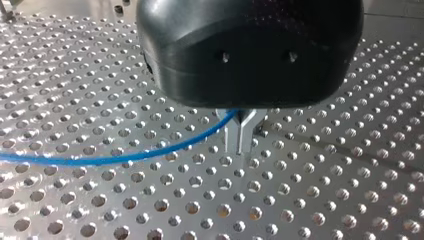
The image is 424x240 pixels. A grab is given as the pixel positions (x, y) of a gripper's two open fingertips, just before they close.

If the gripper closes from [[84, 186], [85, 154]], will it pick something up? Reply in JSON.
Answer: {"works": true}

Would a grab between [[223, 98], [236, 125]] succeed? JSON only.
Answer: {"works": false, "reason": "misses"}

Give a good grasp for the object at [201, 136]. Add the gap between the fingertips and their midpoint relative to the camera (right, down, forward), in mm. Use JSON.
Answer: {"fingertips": [[106, 186], [122, 153]], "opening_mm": 27, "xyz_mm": [-67, 29, 205]}

